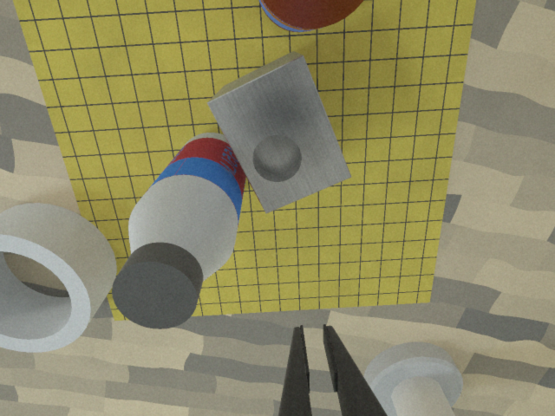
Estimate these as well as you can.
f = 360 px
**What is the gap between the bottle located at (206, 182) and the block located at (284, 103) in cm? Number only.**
0.9

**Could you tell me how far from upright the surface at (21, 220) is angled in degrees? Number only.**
0

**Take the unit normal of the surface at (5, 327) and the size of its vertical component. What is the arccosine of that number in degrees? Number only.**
90

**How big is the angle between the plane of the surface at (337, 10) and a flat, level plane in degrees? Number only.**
61

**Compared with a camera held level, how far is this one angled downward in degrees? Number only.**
65

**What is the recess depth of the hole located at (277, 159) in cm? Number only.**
1.3

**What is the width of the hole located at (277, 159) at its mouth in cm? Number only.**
2.5

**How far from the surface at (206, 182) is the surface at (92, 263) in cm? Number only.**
14.4

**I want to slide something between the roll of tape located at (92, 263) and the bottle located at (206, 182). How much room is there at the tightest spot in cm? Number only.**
8.1

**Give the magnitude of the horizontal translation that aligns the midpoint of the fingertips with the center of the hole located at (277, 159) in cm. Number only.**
3.2

